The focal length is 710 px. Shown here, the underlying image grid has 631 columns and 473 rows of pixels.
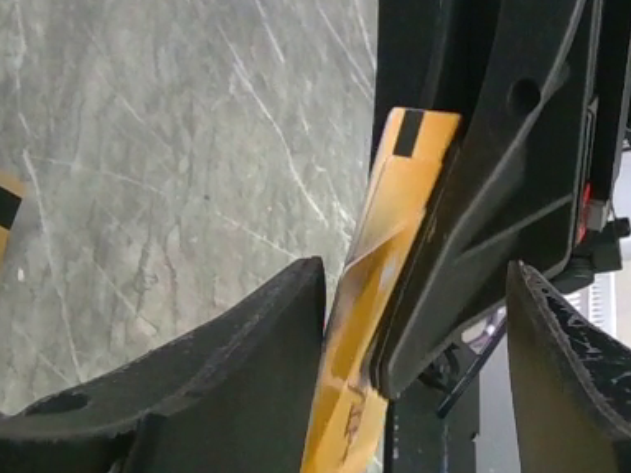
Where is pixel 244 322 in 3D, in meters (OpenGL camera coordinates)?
(-0.010, -0.012, -0.109)

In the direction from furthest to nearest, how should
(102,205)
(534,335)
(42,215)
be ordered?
(102,205), (42,215), (534,335)

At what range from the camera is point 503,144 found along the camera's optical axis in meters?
0.172

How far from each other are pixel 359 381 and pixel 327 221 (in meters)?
0.273

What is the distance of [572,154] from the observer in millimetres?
187

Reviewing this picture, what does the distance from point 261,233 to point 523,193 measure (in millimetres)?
218

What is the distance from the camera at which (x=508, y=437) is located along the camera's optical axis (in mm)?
595

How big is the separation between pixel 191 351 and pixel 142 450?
0.032m

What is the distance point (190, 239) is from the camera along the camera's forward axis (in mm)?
346

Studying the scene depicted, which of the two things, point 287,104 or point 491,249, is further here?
point 287,104

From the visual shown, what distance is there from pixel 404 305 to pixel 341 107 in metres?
0.339

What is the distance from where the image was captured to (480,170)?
0.173 m

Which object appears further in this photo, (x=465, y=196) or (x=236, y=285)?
(x=236, y=285)

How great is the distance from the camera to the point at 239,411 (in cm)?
9.4

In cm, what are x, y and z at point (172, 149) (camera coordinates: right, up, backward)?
(-6.5, 4.2, -35.0)

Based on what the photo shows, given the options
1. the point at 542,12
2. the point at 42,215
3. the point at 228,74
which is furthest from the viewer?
the point at 228,74

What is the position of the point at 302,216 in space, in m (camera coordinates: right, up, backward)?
(-0.006, 0.012, -0.426)

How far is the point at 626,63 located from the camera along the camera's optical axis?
0.627ft

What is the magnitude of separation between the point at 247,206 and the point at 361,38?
0.718 feet

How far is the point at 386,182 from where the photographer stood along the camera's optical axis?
0.581ft

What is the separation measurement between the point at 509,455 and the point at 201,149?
1.271 feet

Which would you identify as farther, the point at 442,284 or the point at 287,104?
the point at 287,104

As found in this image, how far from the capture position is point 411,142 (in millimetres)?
177
